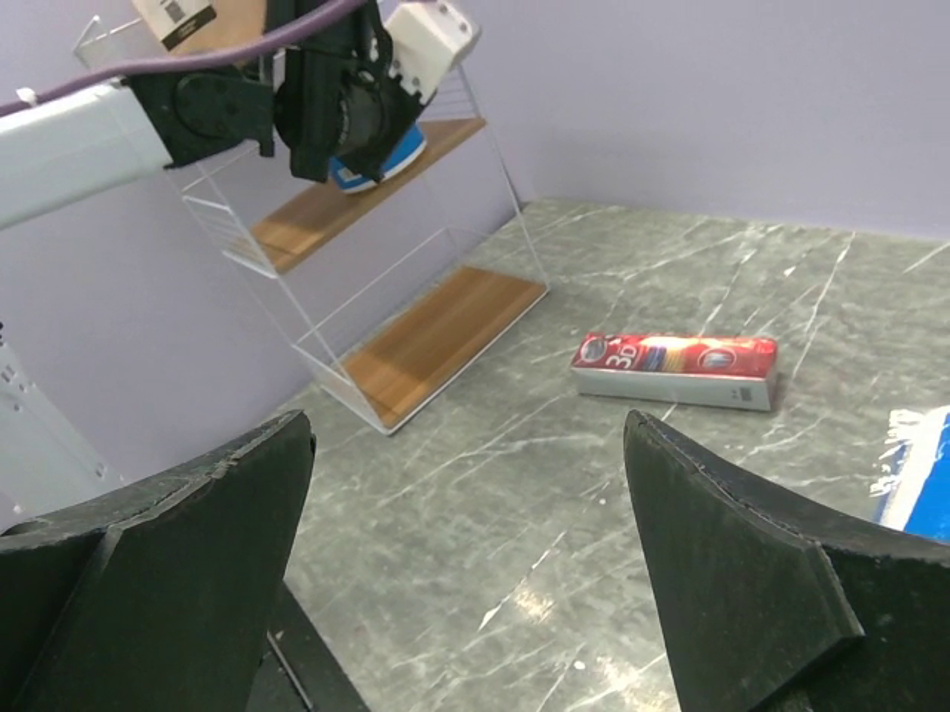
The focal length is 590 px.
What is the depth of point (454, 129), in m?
0.667
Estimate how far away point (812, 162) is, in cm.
66.7
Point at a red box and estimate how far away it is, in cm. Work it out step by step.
Position in the image: (723, 371)
Edge pixels: (572, 364), (776, 375)
Span in the image = √((776 - 572)² + (375 - 364)²) = 204 px
Physical span ≈ 19.8 cm
Depth = focal length · physical span / span in the image = 590 · 19.8 / 204 = 57.3 cm
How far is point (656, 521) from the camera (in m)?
0.118
